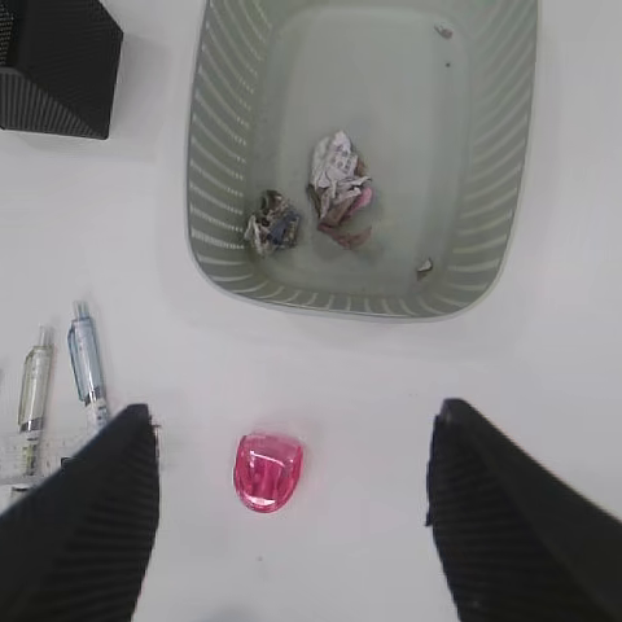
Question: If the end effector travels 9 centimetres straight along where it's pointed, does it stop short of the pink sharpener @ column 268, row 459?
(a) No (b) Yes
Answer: (b) Yes

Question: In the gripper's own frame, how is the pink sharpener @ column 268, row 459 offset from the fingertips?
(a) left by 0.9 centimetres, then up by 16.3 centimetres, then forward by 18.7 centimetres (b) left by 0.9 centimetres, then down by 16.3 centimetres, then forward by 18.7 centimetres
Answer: (b) left by 0.9 centimetres, then down by 16.3 centimetres, then forward by 18.7 centimetres

